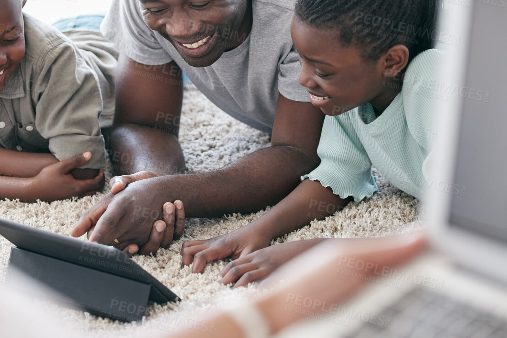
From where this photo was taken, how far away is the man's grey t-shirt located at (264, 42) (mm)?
1578 mm

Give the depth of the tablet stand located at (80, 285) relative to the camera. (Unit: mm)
1348 mm

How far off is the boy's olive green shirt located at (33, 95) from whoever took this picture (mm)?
1635 mm

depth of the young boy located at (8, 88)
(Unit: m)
1.619 m

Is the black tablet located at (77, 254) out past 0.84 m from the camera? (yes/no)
Yes

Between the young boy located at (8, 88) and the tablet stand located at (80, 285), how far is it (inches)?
15.2 in

